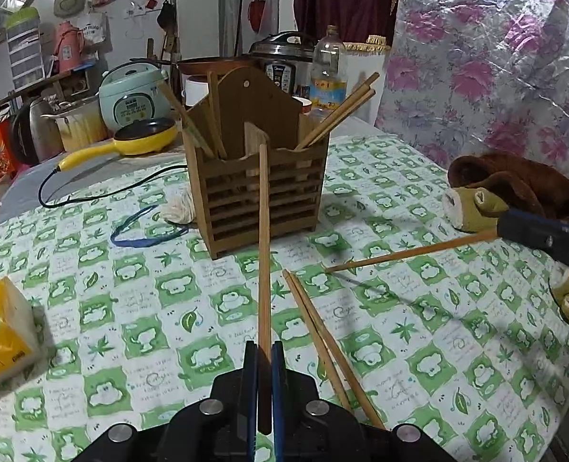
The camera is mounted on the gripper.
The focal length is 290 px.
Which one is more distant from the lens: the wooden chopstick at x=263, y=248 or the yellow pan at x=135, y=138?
yellow pan
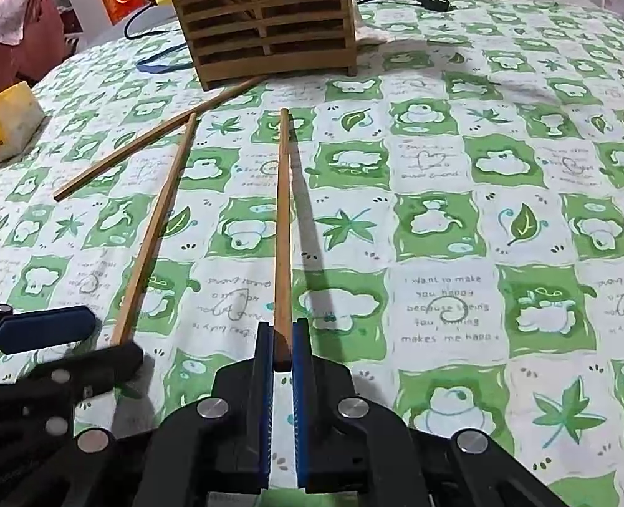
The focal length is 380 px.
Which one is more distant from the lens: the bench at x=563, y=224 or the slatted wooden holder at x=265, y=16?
slatted wooden holder
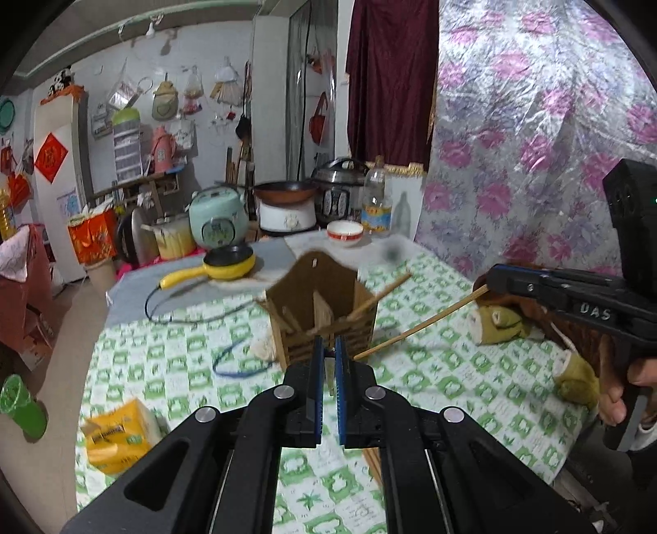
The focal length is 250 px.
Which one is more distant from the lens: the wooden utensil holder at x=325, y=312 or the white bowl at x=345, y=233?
white bowl
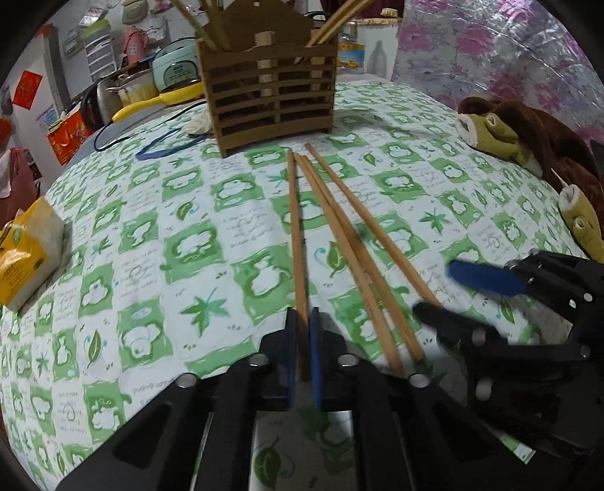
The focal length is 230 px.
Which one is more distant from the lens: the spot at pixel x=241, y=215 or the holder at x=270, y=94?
holder at x=270, y=94
